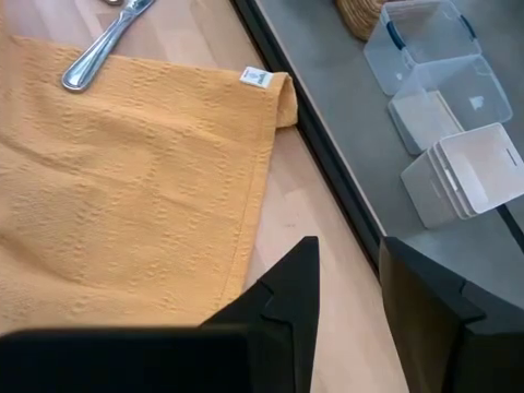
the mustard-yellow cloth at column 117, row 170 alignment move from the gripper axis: 18.3 centimeters left, then 3.2 centimeters down
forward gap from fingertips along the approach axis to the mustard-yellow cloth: 19.7 centimeters
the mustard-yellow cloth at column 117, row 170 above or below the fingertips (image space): above
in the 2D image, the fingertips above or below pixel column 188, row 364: above
